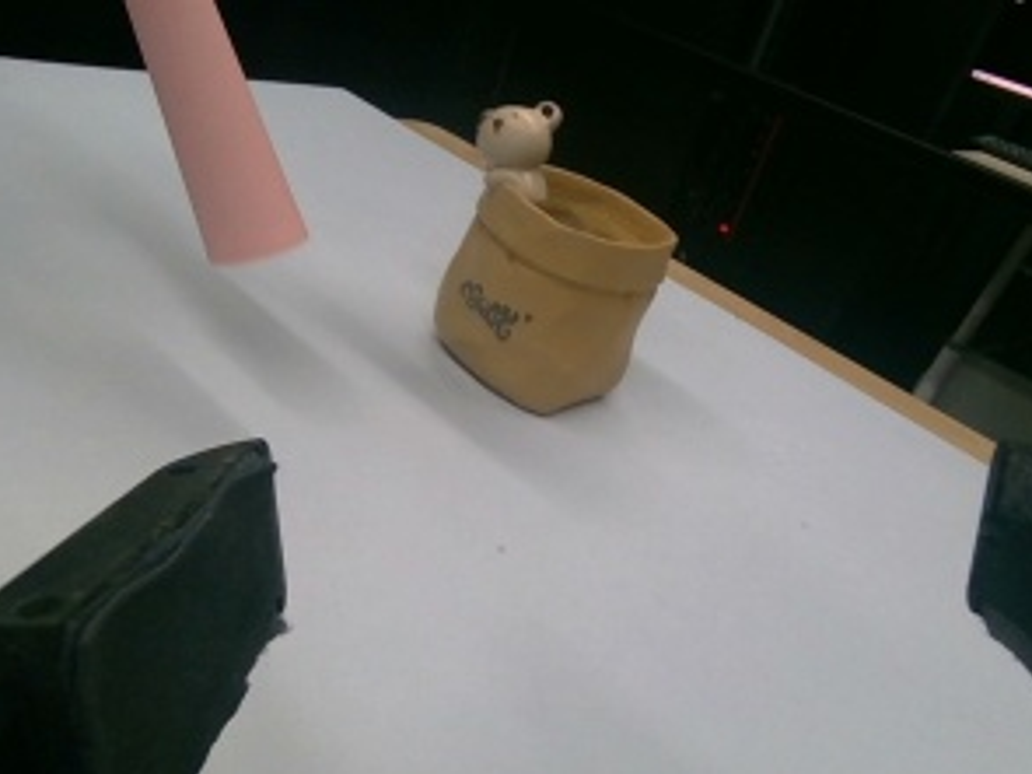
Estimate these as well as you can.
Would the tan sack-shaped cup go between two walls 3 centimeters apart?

no

